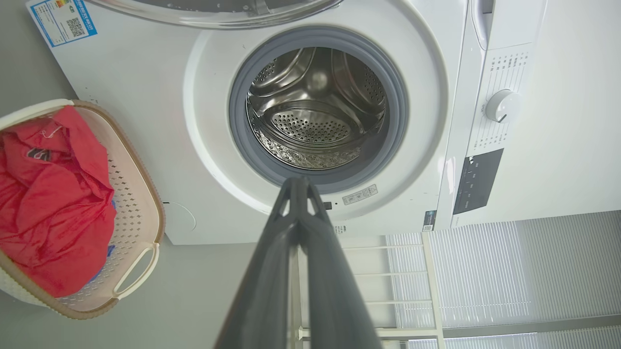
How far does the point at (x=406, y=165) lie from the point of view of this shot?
492 mm
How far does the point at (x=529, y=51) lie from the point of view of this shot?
368 mm
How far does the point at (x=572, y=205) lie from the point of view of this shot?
561 mm
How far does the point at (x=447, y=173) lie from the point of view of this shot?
485 mm
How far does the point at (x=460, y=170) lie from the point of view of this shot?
484 mm
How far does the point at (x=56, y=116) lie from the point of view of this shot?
306 mm
